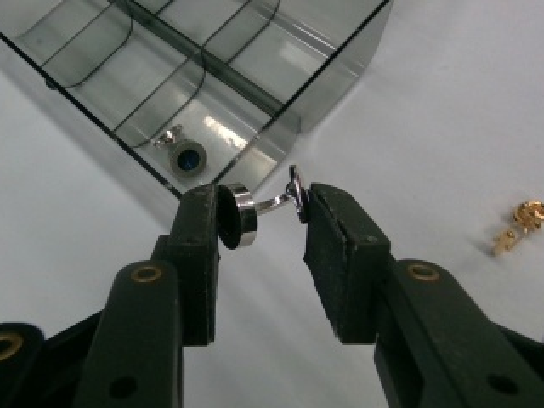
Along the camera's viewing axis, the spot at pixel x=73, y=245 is 6.7 in out.
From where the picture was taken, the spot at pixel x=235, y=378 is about 5.9 in away.
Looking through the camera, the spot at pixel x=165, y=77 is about 7.7 in away.
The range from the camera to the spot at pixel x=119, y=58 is 8.0 in.
